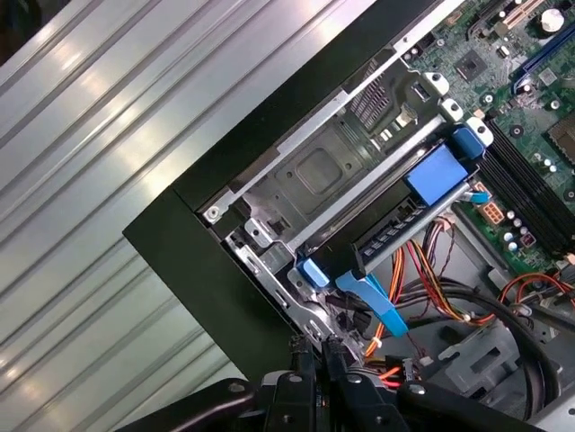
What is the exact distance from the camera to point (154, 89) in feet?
1.169

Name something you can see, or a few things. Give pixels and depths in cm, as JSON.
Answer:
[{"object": "ribbed table", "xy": [99, 126], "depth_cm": 36.1}]

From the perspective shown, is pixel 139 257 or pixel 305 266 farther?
pixel 139 257

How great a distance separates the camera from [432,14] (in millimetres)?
176

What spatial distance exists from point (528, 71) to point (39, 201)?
0.492 m

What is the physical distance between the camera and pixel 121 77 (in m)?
0.357

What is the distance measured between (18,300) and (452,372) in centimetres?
43.3

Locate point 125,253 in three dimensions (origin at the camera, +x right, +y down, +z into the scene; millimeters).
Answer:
(-168, 34, 367)

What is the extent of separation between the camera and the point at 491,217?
321mm

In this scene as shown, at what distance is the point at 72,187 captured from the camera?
36.6 centimetres

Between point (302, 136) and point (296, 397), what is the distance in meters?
0.123

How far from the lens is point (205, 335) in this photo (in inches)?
14.37

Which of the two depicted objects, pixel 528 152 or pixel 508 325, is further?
pixel 528 152

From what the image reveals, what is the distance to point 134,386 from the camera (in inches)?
14.61

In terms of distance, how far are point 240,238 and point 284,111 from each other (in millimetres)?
70

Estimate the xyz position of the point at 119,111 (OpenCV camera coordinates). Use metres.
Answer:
(-0.171, -0.111, 0.359)

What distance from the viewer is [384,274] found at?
0.342 metres

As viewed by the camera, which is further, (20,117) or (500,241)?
(20,117)
